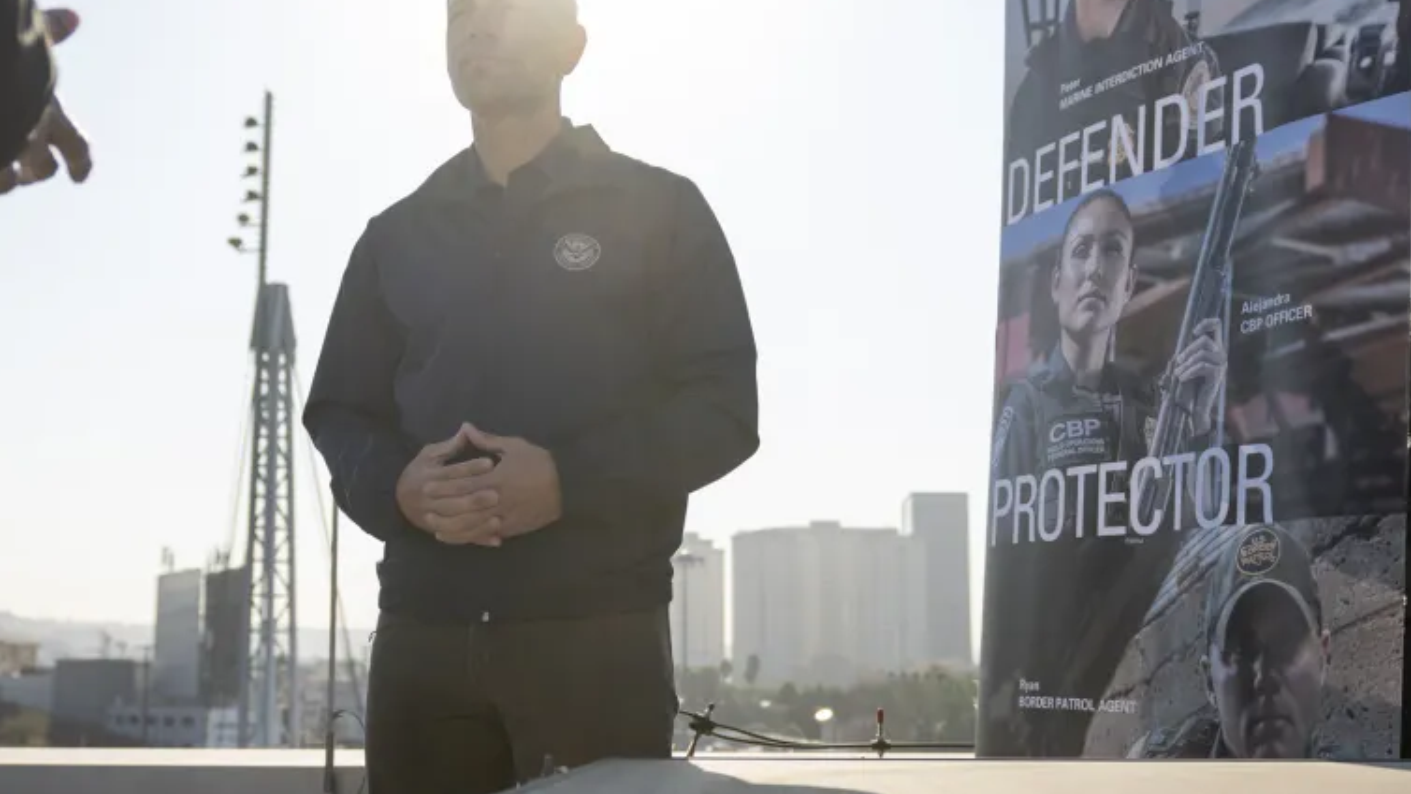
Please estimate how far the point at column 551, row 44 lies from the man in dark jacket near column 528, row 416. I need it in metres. 0.51 m
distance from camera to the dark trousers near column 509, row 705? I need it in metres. 2.14 m
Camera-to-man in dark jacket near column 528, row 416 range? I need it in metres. 2.23 m
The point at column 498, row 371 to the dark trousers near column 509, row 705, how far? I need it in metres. 0.40 m
